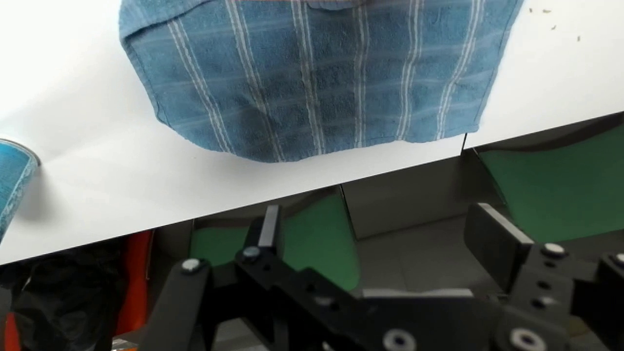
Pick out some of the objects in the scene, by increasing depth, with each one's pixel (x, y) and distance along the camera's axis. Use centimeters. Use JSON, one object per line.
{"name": "blue striped towel", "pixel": [269, 81], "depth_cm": 35.9}
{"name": "black plastic bag", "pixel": [70, 300], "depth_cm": 75.9}
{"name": "orange chair", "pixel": [132, 315], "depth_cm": 82.7}
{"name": "green chair", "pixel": [319, 237], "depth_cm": 88.0}

